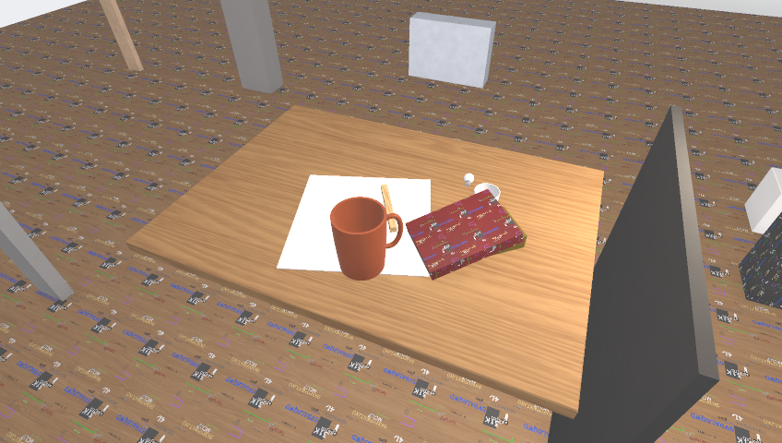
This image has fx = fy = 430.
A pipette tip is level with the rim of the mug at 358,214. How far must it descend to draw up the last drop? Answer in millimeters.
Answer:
125
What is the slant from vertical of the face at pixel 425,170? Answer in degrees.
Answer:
90
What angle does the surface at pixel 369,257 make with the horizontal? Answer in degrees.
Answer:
87
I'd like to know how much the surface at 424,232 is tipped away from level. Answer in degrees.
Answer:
14
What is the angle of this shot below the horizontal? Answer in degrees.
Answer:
43
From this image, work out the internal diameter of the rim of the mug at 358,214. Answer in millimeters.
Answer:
91
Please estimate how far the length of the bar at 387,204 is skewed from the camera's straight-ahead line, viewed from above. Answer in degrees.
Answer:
8
